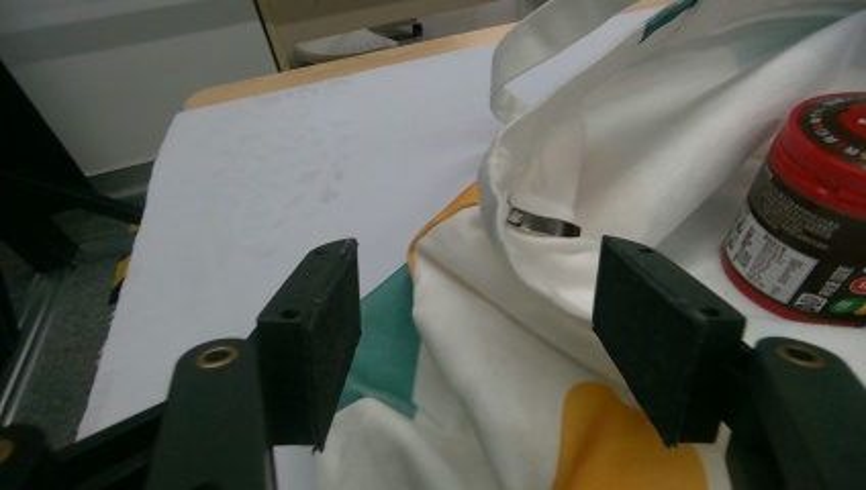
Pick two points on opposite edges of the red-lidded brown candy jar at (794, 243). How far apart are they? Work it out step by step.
Physical size ≈ 8.3 cm
Edges: (794, 109), (794, 317)
Apparent size = 317 − 109 = 208 px
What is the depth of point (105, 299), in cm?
104.9
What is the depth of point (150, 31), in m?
1.140
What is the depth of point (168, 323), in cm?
22.1
